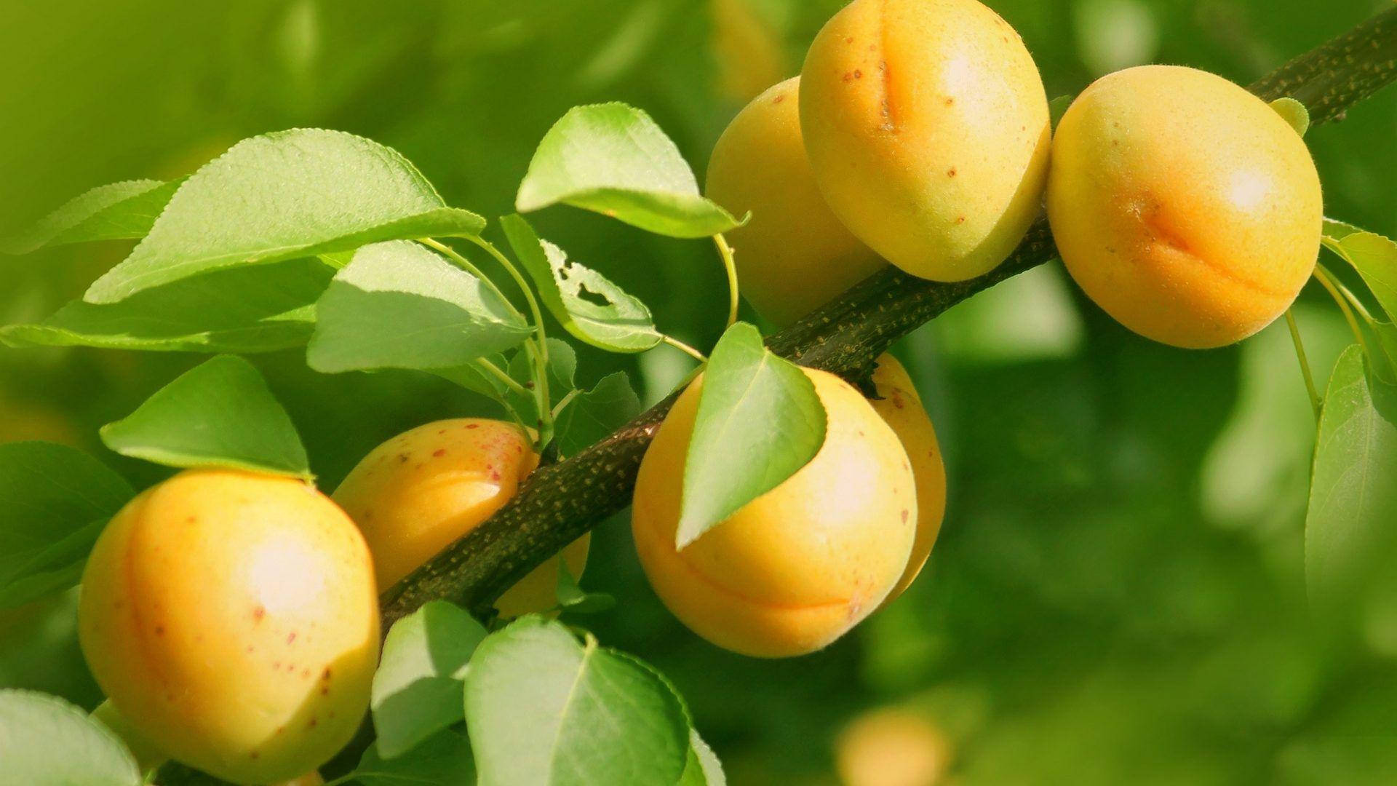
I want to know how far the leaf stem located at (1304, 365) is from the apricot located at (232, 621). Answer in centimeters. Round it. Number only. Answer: 19
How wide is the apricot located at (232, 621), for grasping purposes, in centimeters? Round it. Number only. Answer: 4
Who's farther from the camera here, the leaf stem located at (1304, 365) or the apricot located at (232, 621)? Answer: leaf stem
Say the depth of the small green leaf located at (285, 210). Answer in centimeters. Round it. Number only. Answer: 26
